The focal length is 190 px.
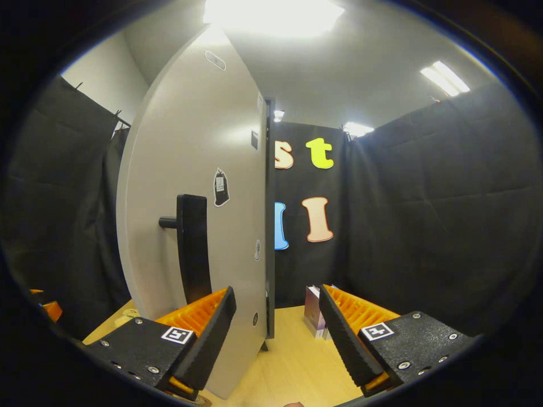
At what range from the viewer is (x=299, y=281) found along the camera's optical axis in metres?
0.931

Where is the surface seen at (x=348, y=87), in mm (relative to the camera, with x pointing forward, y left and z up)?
(1730, -994, 1731)

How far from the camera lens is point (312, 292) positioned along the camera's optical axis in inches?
22.54

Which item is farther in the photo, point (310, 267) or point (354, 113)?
point (354, 113)

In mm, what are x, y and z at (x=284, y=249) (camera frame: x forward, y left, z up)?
(965, -74, -287)

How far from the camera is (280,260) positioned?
3.100 feet

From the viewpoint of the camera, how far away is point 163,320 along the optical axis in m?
0.071

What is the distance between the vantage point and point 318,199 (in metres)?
1.061

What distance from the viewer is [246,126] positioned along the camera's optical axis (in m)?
0.303

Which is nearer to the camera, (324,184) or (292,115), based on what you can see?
(324,184)

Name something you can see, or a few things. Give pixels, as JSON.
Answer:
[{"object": "black handle", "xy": [193, 249]}]

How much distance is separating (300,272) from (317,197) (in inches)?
20.21

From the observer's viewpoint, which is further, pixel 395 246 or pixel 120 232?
pixel 395 246

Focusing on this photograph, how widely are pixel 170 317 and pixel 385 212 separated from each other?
1010mm

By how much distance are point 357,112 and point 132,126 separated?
9.852 ft

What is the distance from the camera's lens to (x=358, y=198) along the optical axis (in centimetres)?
101.5

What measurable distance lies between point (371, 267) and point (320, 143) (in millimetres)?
966

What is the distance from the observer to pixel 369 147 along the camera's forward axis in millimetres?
982
